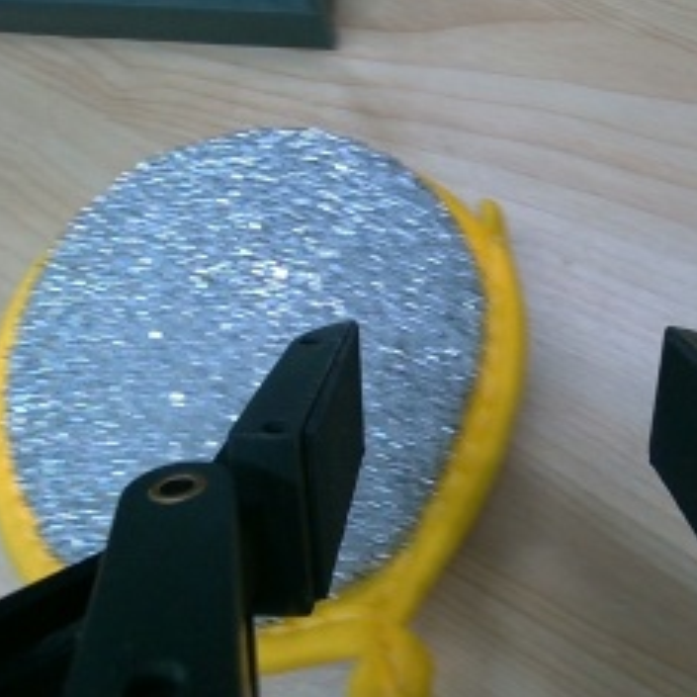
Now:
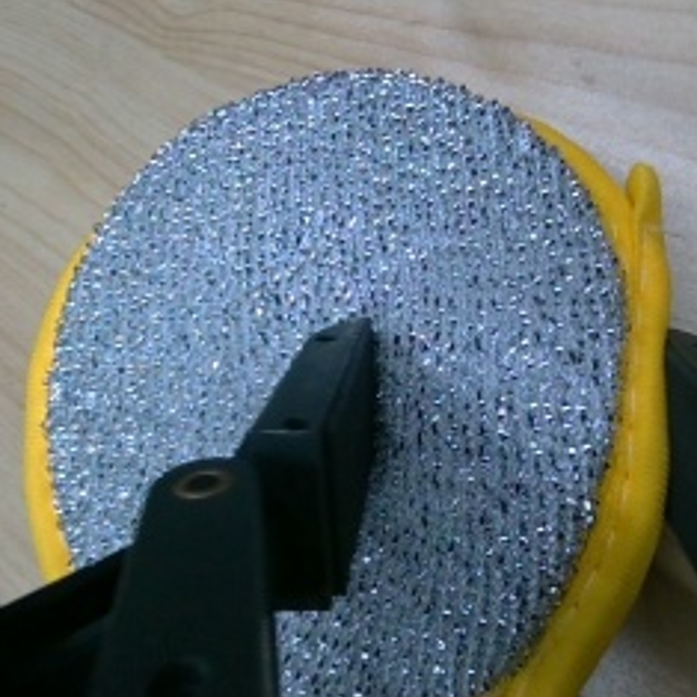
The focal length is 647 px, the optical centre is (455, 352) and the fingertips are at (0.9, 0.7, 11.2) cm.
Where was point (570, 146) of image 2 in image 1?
[439, 186]
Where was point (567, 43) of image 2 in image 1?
[433, 122]
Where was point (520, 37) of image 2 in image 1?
[398, 117]
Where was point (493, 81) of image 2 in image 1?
[379, 147]
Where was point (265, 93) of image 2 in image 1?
[207, 140]
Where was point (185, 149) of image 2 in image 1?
[140, 178]
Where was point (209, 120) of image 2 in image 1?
[161, 156]
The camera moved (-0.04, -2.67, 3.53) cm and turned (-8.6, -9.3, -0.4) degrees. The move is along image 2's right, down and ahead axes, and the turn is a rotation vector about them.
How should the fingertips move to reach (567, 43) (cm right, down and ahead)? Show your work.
Match in image 1: (433, 122)
Lens distortion: small
With the camera's turn undone = (433, 122) rotated by (8.6, 9.3, 0.4) degrees = (543, 3)
Shift in y = 3 - 43 = -40 px
Pixels from centre = 3 - 352 = -349 px
Depth = (focal length * move down - pixels from centre * move ahead) / shift = (647 * (-2.67) - (-349) * 3.53) / (-40) = (-1727.49 - (-1231.97)) / (-40) = -495.52 / (-40) = 12.4 cm
Right of the camera = (x - centre x) * depth / focal length = (567 - 455) * 12.4 / 647 = 2.1 cm
Down from the camera = (y - centre y) * depth / focal length = (43 - 352) * 12.4 / 647 = -5.9 cm
Offset = (right, down, depth) - fingertips = (2.1, -5.9, 12.4) - (0.9, 0.7, 11.2) = (1.2, -6.6, 1.2) cm
Is that point where the fingertips would close? no
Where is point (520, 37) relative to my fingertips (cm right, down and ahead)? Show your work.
Match in image 1: (398, 117)
Lens distortion: small
With the camera's turn undone = (398, 117) rotated by (8.6, 9.3, 0.4) degrees = (505, 0)
Shift in y = 0 - 37 = -37 px
Pixels from centre = 0 - 352 = -352 px
Depth = (focal length * move down - pixels from centre * move ahead) / shift = (647 * (-2.67) - (-352) * 3.53) / (-37) = (-1727.49 - (-1242.56)) / (-37) = -484.93 / (-37) = 13.1 cm
Right of the camera = (x - centre x) * depth / focal length = (520 - 455) * 13.1 / 647 = 1.3 cm
Down from the camera = (y - centre y) * depth / focal length = (37 - 352) * 13.1 / 647 = -6.4 cm
Offset = (right, down, depth) - fingertips = (1.3, -6.4, 13.1) - (0.9, 0.7, 11.2) = (0.4, -7.1, 1.9) cm
Is that point where the fingertips would close? no
